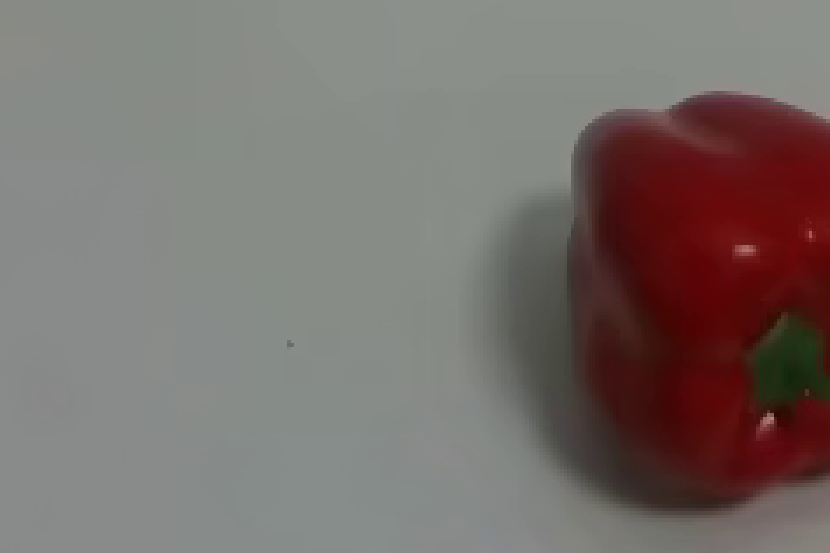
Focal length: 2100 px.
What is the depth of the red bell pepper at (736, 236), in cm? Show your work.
Actual span ≈ 8.8 cm
Edge pixels: (720, 97), (766, 483)
Apparent span = √((766 − 720)² + (483 − 97)²) = 389 px
Depth = focal length × actual span ÷ apparent span = 2100 × 8.8 ÷ 389 = 47.5 cm
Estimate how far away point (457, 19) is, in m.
0.566
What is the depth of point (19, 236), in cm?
51.5
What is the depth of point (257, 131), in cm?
53.9
